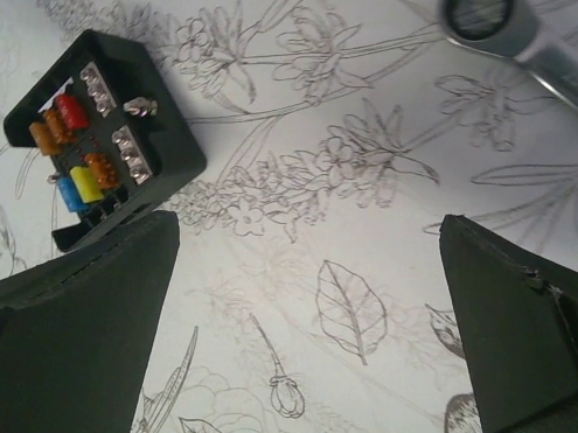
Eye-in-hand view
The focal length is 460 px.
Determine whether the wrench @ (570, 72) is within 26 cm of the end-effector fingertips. yes
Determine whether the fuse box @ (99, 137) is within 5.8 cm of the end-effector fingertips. no
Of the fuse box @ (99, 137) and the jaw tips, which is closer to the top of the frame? the fuse box @ (99, 137)
